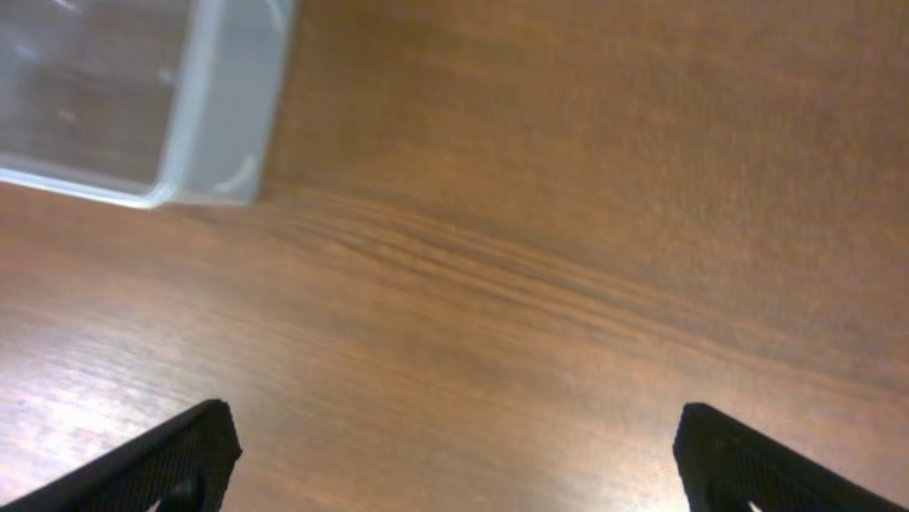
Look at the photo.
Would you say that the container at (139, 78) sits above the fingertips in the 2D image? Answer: Yes.
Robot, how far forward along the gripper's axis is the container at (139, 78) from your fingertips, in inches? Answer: Roughly 11 inches ahead of the tips.
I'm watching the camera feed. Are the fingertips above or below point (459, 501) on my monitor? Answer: The fingertips appear above point (459, 501) in the photo.
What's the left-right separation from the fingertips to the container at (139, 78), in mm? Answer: 234 millimetres left or so.
